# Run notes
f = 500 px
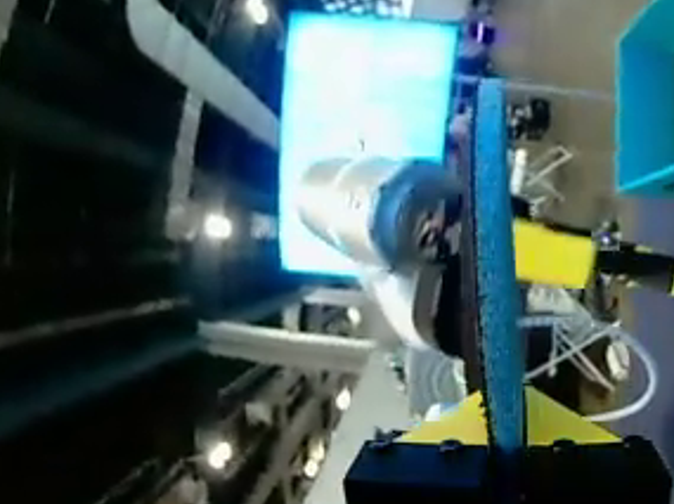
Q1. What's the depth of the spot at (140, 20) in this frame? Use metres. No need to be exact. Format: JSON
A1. {"estimate_m": 5.2}

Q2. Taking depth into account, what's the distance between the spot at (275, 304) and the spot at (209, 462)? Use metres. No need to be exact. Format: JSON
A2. {"estimate_m": 2.7}

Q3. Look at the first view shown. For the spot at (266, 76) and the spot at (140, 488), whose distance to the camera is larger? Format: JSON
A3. {"estimate": "spot at (266, 76)"}

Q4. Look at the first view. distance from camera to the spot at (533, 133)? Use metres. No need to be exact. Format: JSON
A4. {"estimate_m": 4.6}

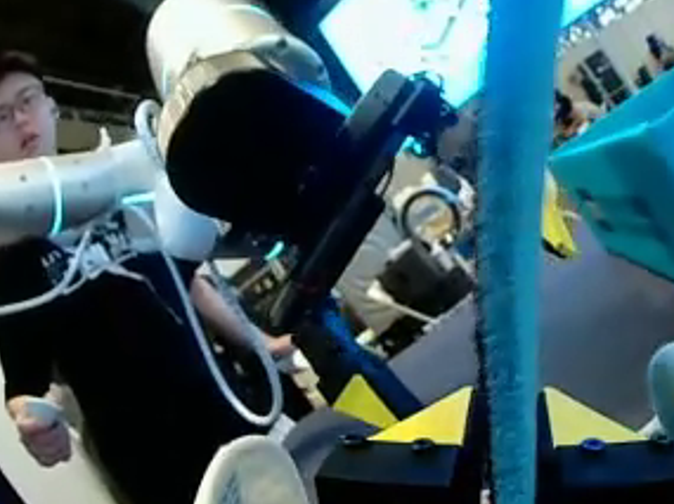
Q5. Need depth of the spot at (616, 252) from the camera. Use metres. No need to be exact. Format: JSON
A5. {"estimate_m": 0.5}

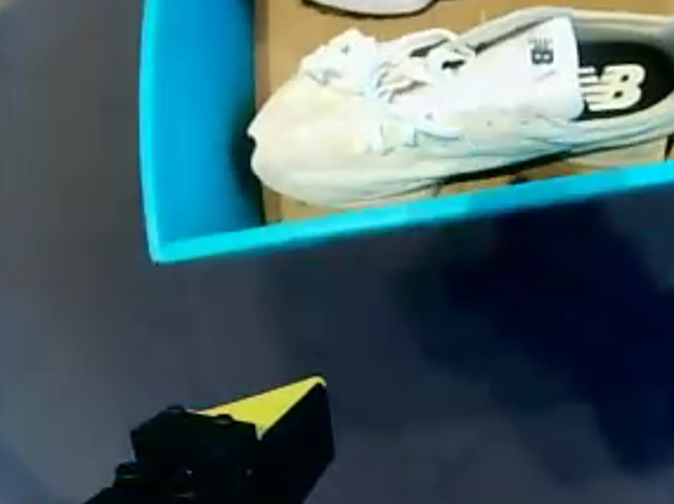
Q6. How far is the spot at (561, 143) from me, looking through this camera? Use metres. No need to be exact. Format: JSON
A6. {"estimate_m": 0.2}

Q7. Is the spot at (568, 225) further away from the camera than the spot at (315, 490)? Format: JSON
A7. {"estimate": false}

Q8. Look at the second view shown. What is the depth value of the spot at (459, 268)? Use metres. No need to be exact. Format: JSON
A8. {"estimate_m": 2.8}

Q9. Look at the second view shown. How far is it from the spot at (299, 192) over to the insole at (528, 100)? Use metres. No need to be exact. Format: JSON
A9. {"estimate_m": 0.2}

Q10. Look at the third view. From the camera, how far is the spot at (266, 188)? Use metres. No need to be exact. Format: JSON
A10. {"estimate_m": 0.4}

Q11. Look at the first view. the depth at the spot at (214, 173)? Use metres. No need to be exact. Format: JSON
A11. {"estimate_m": 7.3}

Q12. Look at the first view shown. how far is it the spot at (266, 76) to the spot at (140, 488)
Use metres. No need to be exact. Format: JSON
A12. {"estimate_m": 6.3}

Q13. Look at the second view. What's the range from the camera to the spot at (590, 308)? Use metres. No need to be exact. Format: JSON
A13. {"estimate_m": 0.4}

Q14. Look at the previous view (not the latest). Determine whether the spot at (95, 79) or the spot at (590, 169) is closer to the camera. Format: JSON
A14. {"estimate": "spot at (590, 169)"}

